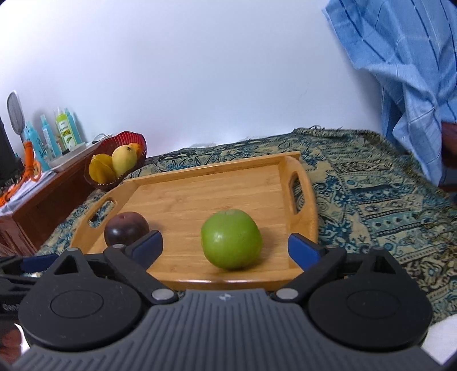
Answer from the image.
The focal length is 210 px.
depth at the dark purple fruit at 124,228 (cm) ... 24.5
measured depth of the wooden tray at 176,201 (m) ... 0.355
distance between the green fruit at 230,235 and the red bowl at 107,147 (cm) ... 63.5
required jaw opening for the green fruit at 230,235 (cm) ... 5.6
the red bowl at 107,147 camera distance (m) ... 0.640
